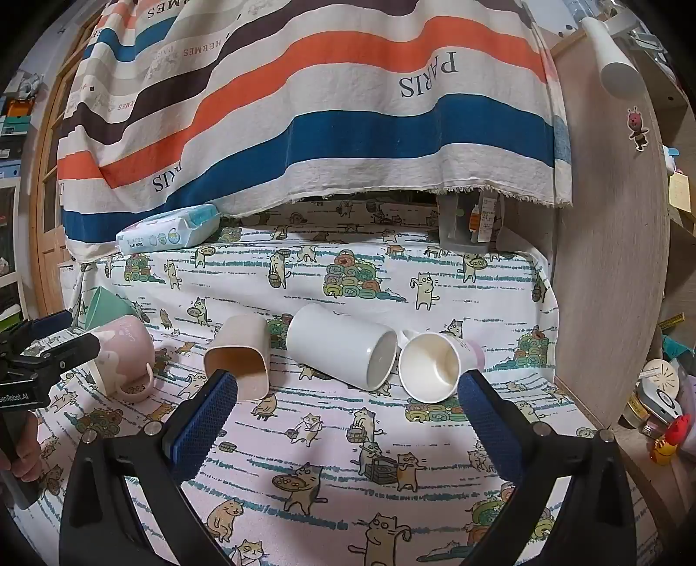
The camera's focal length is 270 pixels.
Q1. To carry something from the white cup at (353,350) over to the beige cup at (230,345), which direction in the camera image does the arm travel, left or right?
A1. left

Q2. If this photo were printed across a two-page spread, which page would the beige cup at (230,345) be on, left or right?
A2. left

